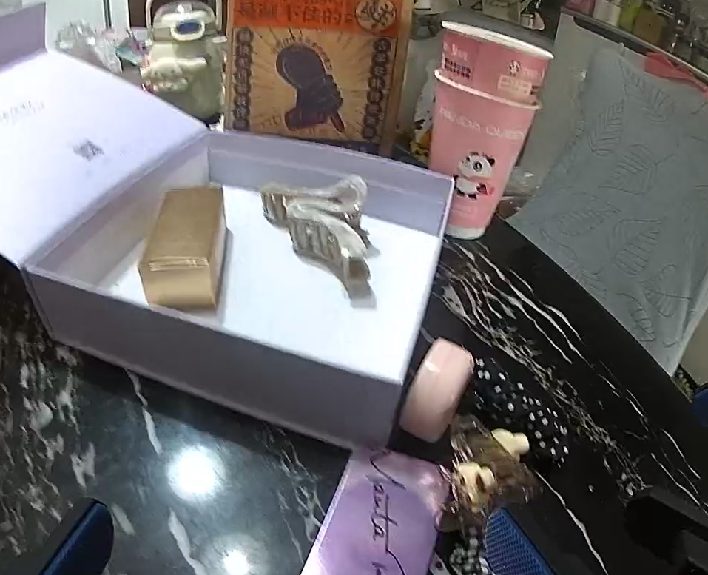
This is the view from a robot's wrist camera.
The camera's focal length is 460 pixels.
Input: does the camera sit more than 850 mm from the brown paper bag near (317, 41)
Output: No.
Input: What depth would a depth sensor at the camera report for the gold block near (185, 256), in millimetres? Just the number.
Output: 257
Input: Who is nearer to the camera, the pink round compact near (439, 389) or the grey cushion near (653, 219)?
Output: pink round compact
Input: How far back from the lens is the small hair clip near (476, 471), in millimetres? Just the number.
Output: 164
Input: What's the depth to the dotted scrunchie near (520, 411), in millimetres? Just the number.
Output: 228
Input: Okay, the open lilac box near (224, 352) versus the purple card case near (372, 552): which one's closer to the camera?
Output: purple card case
